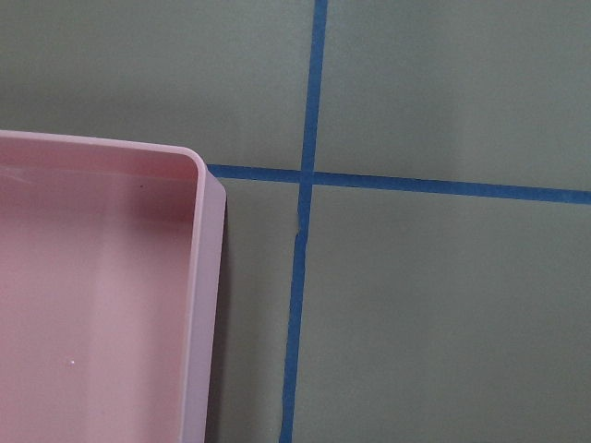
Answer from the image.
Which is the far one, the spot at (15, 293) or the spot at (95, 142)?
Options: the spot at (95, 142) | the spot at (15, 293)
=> the spot at (15, 293)
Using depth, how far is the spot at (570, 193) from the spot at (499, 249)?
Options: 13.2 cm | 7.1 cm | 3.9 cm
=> 7.1 cm
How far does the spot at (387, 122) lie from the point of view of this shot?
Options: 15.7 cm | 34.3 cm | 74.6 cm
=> 34.3 cm
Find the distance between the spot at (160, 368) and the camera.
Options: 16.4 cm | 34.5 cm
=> 34.5 cm
